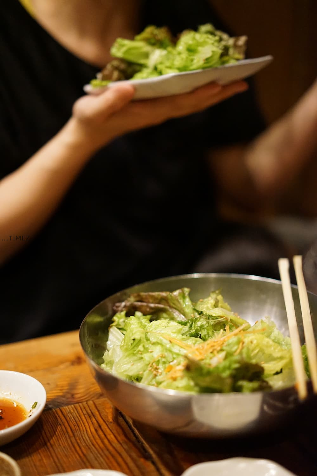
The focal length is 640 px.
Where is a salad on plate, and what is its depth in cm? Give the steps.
Position in the image: (169, 53)
Opposite edges: (91, 80), (246, 40)
Size in the image = sqrt((246 - 91)**2 + (80 - 40)**2) = 160 px
Actual size ~ 18.6 cm
Depth = focal length * actual size / size in the image = 640 * 18.6 / 160 = 74.4 cm
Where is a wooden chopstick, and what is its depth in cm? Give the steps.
Position in the image: (293, 328)
Opposite edges: (282, 258), (303, 399)
Size in the image = sqrt((303 - 282)**2 + (399 - 258)**2) = 143 px
Actual size ~ 11.3 cm
Depth = focal length * actual size / size in the image = 640 * 11.3 / 143 = 50.6 cm
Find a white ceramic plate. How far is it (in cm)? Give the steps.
Position in the image: (189, 78)
Opposite edges: (85, 91), (272, 60)
Size in the image = sqrt((272 - 85)**2 + (91 - 60)**2) = 190 px
Actual size ~ 21.1 cm
Depth = focal length * actual size / size in the image = 640 * 21.1 / 190 = 71.1 cm
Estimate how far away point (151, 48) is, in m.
0.762
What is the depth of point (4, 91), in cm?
80.1
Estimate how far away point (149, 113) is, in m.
0.757
